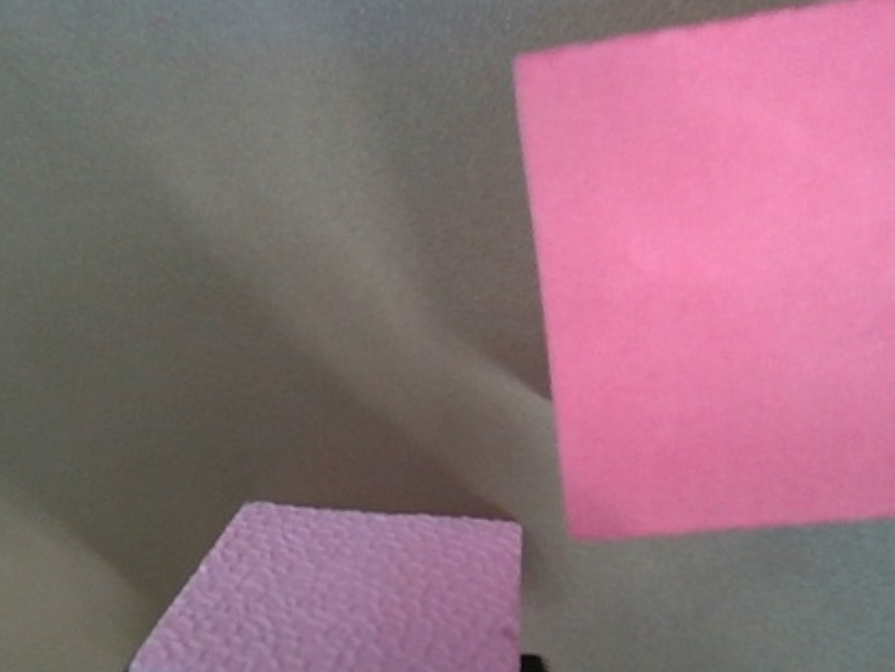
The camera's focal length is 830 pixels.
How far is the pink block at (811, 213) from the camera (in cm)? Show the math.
Physical size ≈ 5.8 cm
Endpoints: (793, 10), (839, 517)
Apparent size = √((839 - 793)² + (517 - 10)²) = 509 px
Distance = focal length × physical size / apparent size = 830 × 5.8 / 509 = 9.5 cm
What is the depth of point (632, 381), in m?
0.099
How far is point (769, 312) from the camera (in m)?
0.094
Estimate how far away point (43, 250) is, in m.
0.170
